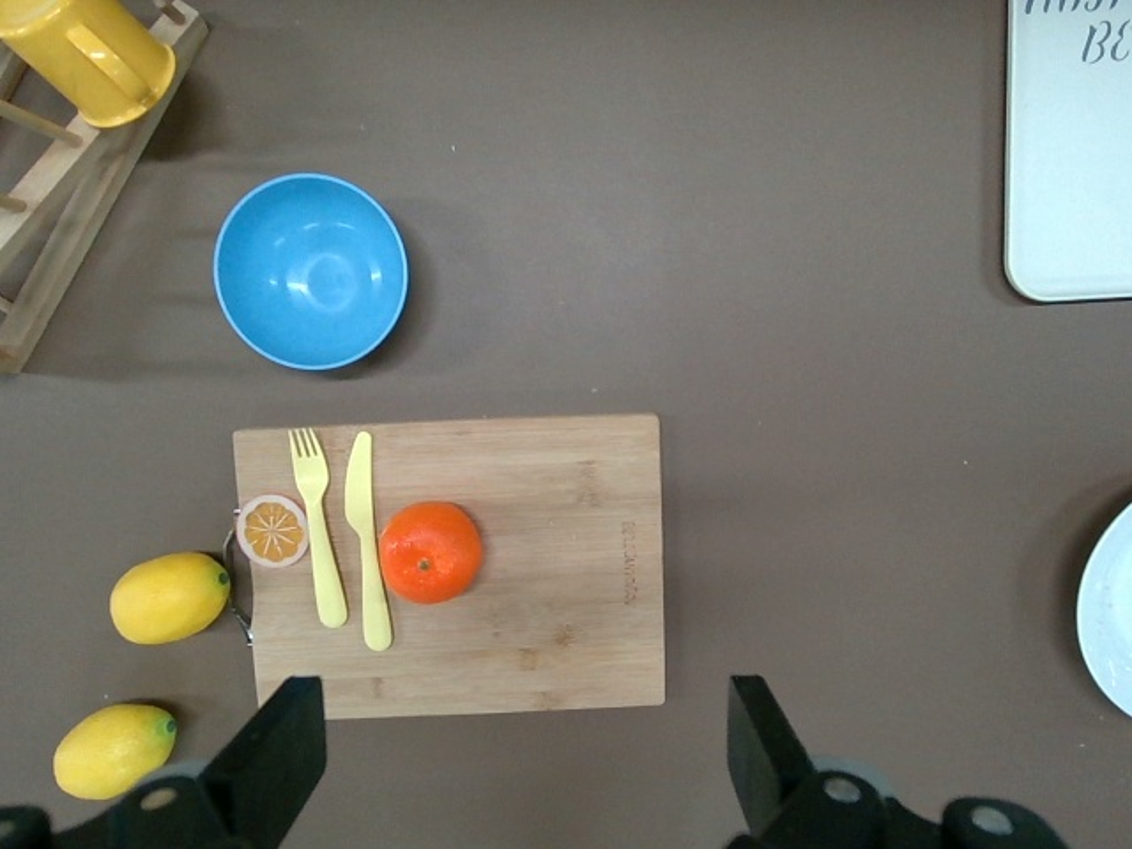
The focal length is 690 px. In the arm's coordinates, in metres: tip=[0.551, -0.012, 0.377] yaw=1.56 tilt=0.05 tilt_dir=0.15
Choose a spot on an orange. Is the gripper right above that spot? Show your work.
Orange: at (430, 547)
Spot straight below the gripper: (555, 447)
Gap right in the picture ≈ -0.087 m
Gap up in the picture ≈ -0.059 m
Picture right, in the arm's axes = (cos(yaw), sin(yaw)) = (cos(1.56), sin(1.56)) = (0.011, 1.000)
Picture up, in the arm's axes = (-sin(yaw), cos(yaw)) = (-1.000, 0.011)
Move = gap right × picture right + gap up × picture up = -0.087 × (0.011, 1.000) + (-0.059) × (-1.000, 0.011) = (0.058, -0.088) m
Goal = tip + move = (0.551, -0.012) + (0.058, -0.088) = (0.609, -0.100) m
Distance to move = √(0.058² + (-0.088)²) = 0.105 m
Lined up (within 0.02 m)? 0.105 ≥ 0.02, so no
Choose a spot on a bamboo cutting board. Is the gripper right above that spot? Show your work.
Bamboo cutting board: at (556, 628)
Spot straight below the gripper: (555, 447)
Gap right in the picture ≈ -0.002 m
Gap up in the picture ≈ -0.146 m
Picture right, in the arm's axes = (cos(yaw), sin(yaw)) = (cos(1.56), sin(1.56)) = (0.011, 1.000)
Picture up, in the arm's axes = (-sin(yaw), cos(yaw)) = (-1.000, 0.011)
Move = gap right × picture right + gap up × picture up = -0.002 × (0.011, 1.000) + (-0.146) × (-1.000, 0.011) = (0.146, -0.004) m
Goal = tip + move = (0.551, -0.012) + (0.146, -0.004) = (0.697, -0.016) m
Distance to move = √(0.146² + (-0.004)²) = 0.146 m
Lined up (within 0.02 m)? 0.146 ≥ 0.02, so no
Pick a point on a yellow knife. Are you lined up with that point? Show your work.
Yellow knife: at (359, 469)
Spot straight below the gripper: (555, 447)
Gap right in the picture ≈ -0.151 m
Gap up in the picture ≈ -0.013 m
Picture right, in the arm's axes = (cos(yaw), sin(yaw)) = (cos(1.56), sin(1.56)) = (0.011, 1.000)
Picture up, in the arm's axes = (-sin(yaw), cos(yaw)) = (-1.000, 0.011)
Move = gap right × picture right + gap up × picture up = -0.151 × (0.011, 1.000) + (-0.013) × (-1.000, 0.011) = (0.011, -0.151) m
Goal = tip + move = (0.551, -0.012) + (0.011, -0.151) = (0.562, -0.163) m
Distance to move = √(0.011² + (-0.151)²) = 0.151 m
Lined up (within 0.02 m)? 0.151 ≥ 0.02, so no
